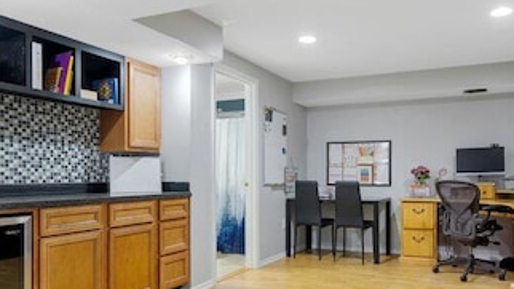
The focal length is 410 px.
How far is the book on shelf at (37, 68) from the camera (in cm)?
270.3
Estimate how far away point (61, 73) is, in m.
2.881
